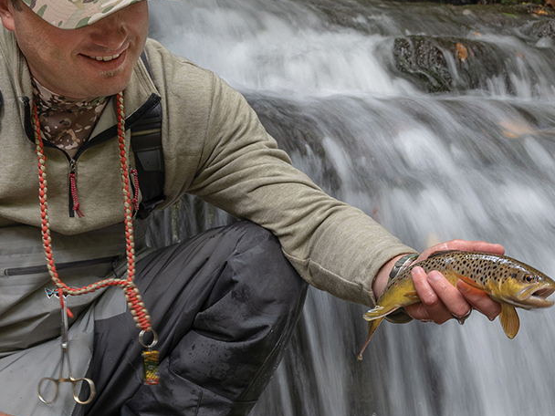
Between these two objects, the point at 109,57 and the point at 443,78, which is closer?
the point at 109,57

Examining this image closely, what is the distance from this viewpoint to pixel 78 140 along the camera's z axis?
2314 millimetres

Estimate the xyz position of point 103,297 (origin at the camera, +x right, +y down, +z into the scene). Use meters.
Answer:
(-0.49, 0.25, 2.49)

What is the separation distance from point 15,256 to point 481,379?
219 centimetres

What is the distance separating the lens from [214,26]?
7454 mm

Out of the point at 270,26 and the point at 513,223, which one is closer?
the point at 513,223

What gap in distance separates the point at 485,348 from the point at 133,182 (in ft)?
6.57

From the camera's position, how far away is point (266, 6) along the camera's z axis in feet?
25.7

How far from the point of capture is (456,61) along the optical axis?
6.78 meters

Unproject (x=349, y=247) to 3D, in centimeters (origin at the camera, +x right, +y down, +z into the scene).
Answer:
(19, 10, 228)

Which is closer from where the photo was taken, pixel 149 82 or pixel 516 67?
pixel 149 82

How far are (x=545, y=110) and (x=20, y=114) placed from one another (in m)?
4.63

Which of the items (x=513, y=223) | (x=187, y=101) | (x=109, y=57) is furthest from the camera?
(x=513, y=223)

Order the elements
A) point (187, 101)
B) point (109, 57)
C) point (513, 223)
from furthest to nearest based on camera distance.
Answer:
point (513, 223)
point (187, 101)
point (109, 57)

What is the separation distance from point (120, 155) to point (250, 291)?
501mm

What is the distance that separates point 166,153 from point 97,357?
0.60 metres

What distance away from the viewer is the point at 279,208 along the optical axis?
8.12 feet

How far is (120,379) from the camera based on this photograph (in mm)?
2464

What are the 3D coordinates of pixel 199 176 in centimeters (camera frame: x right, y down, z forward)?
(-23, -9, 258)

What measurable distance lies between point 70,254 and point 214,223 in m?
1.48

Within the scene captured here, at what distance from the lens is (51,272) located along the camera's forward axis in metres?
2.28

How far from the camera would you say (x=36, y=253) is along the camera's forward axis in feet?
7.61

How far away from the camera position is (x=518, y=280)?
1707 mm
